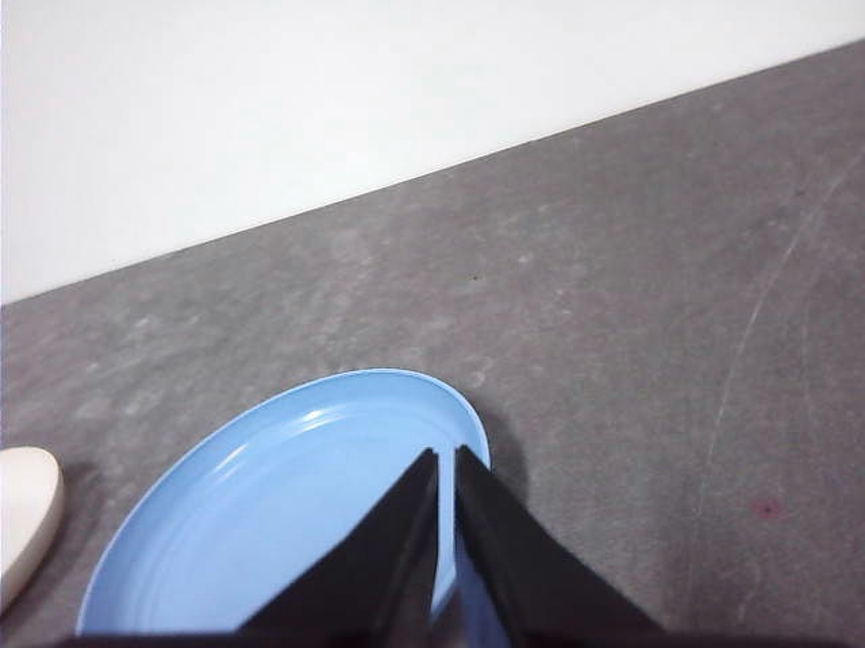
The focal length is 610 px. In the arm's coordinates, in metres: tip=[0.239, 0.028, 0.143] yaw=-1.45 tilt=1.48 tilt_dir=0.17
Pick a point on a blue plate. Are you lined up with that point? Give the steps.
Blue plate: at (269, 520)
Spot straight below the gripper: below the image
Gap right in the image: about -0.141 m
Gap up in the image: about 0.135 m
Image right, in the arm's axes = (cos(yaw), sin(yaw)) = (cos(-1.45), sin(-1.45)) = (0.121, -0.993)
Image up, in the arm's axes = (-sin(yaw), cos(yaw)) = (0.993, 0.121)
Move = gap right * image right + gap up * image up = -0.141 * (0.121, -0.993) + 0.135 * (0.993, 0.121) = (0.117, 0.156) m
Target = tip + move = (0.239, 0.028) + (0.117, 0.156) = (0.356, 0.184) m
Distance to move = sqrt(0.117^2 + 0.156^2) = 0.195 m
Lined up (within 0.02 m)? 0.195 >= 0.02, so no
